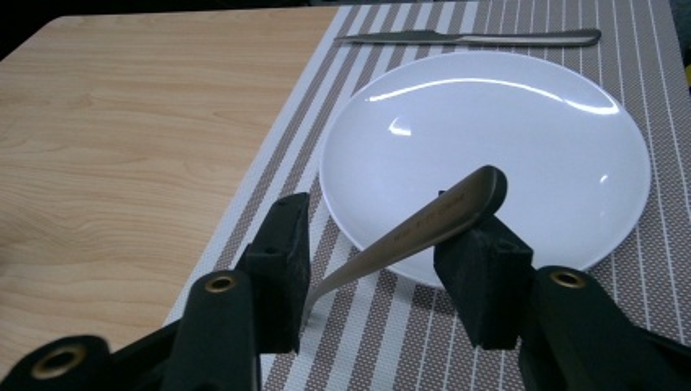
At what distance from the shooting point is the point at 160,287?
0.245m

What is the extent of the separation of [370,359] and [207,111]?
0.894 ft

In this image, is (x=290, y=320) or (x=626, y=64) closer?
(x=290, y=320)

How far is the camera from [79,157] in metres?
0.346

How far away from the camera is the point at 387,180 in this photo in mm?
251

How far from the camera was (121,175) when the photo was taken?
0.319 m

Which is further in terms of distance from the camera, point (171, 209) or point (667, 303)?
point (171, 209)

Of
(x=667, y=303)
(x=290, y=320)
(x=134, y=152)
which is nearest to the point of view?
(x=290, y=320)

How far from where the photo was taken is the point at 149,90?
388 mm

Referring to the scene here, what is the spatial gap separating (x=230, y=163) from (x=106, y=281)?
4.94 inches

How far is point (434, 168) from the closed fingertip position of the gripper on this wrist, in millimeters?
149

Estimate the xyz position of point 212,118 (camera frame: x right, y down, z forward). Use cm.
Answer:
(-12.6, -7.4, 33.7)

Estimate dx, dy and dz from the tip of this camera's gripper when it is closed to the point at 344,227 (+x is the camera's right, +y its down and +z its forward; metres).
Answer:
(-0.009, 0.013, 0.106)

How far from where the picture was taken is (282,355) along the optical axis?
7.96 inches

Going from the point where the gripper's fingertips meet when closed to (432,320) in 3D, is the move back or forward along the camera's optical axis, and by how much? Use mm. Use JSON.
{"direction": "forward", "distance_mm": 84}

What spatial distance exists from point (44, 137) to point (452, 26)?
1.438 ft

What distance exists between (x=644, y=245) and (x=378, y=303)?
15.2 centimetres

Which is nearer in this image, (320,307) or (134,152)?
(320,307)

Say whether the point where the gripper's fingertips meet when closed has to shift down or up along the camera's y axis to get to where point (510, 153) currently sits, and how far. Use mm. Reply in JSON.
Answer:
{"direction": "up", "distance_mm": 35}

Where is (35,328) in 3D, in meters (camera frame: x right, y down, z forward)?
(-0.217, 0.093, 0.246)

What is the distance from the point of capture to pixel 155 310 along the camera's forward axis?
0.235 m

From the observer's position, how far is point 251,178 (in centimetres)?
28.4

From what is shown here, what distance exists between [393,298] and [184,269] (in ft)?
0.483

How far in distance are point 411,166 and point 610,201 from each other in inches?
4.71

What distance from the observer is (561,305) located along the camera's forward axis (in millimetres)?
61

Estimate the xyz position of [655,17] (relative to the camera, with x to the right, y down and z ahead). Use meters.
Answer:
(0.257, -0.147, 0.292)

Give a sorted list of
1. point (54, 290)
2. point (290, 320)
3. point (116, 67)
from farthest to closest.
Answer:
point (116, 67), point (54, 290), point (290, 320)
